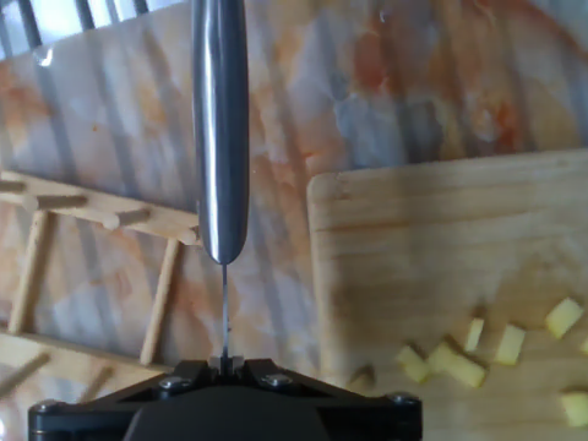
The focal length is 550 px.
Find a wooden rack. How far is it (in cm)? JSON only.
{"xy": [7, 344], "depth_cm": 39.4}
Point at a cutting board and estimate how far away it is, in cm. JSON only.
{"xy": [451, 240], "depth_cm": 37.5}
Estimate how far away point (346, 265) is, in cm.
37.7
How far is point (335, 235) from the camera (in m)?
0.377
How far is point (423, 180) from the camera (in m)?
0.375
